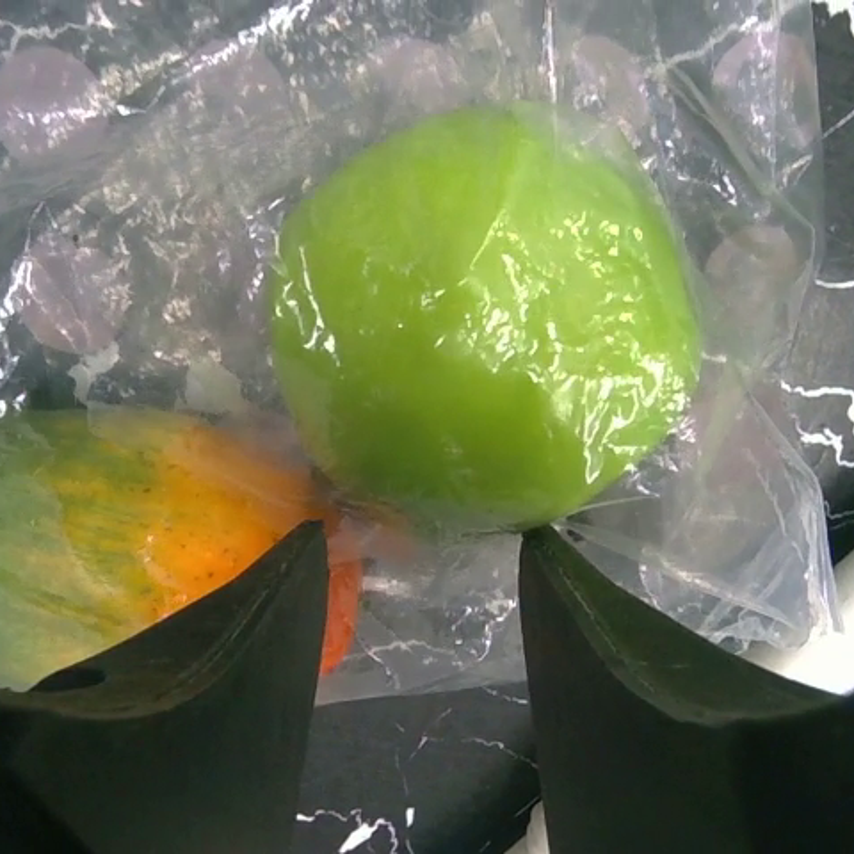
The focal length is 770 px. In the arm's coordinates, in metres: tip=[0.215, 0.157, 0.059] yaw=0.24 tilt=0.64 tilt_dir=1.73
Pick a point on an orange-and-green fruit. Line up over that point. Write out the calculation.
Orange-and-green fruit: pixel (11, 538)
Going straight down, the gripper lands at: (409, 467)
Gap right in the picture ≈ -0.074 m
Gap up in the picture ≈ 0.003 m
Picture right, in the arm's axes = (cos(yaw), sin(yaw)) = (cos(0.24), sin(0.24)) = (0.971, 0.238)
Picture up, in the arm's axes = (-sin(yaw), cos(yaw)) = (-0.238, 0.971)
Move = gap right × picture right + gap up × picture up = -0.074 × (0.971, 0.238) + 0.003 × (-0.238, 0.971) = (-0.073, -0.015) m
New position = tip + move = (0.215, 0.157) + (-0.073, -0.015) = (0.142, 0.142) m
Length of the move = √((-0.073)² + (-0.015)²) = 0.075 m
Already lined up (within 0.02 m)? 0.075 ≥ 0.02, so no
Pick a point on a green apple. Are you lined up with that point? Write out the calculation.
Green apple: pixel (488, 342)
Going straight down, the gripper lands at: (409, 467)
Gap right in the picture ≈ 0.008 m
Gap up in the picture ≈ 0.040 m
Picture right, in the arm's axes = (cos(yaw), sin(yaw)) = (cos(0.24), sin(0.24)) = (0.971, 0.238)
Picture up, in the arm's axes = (-sin(yaw), cos(yaw)) = (-0.238, 0.971)
Move = gap right × picture right + gap up × picture up = 0.008 × (0.971, 0.238) + 0.040 × (-0.238, 0.971) = (-0.002, 0.041) m
New position = tip + move = (0.215, 0.157) + (-0.002, 0.041) = (0.213, 0.198) m
Length of the move = √((-0.002)² + 0.041²) = 0.041 m
Lined up (within 0.02 m)? 0.041 ≥ 0.02, so no
